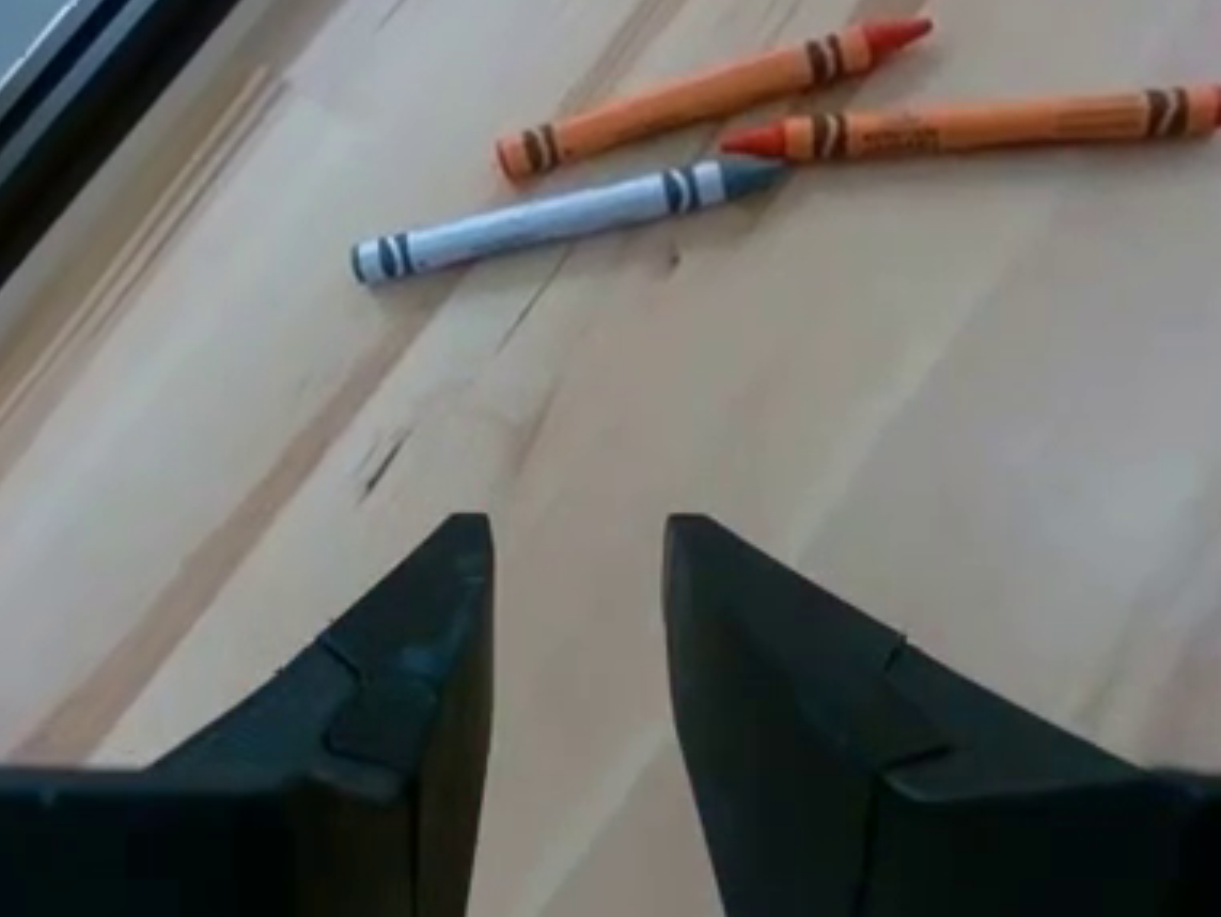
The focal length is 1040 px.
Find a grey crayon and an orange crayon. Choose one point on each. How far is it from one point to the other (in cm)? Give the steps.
Grey crayon: pixel (568, 216), depth: about 21.6 cm
Orange crayon: pixel (789, 72), depth: about 21.3 cm
Gap across the image: about 5.4 cm
Depth gap = 21.6 - 21.3 = 0.3 cm
Distance = sqrt(gap across the image^2 + depth gap^2) = sqrt(5.4^2 + 0.3^2) = 5.4 cm
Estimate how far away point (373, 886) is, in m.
0.047
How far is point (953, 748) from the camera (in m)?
0.060
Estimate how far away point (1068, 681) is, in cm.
17.5
